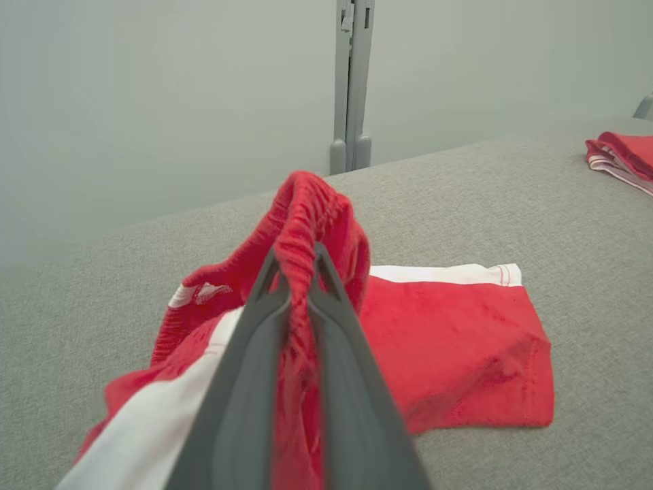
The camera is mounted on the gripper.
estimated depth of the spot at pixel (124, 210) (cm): 67.4
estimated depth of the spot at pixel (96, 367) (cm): 23.5
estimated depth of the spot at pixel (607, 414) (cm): 23.1
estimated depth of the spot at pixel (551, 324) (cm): 27.5
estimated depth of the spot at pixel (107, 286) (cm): 29.2
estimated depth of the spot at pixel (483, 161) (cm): 47.4
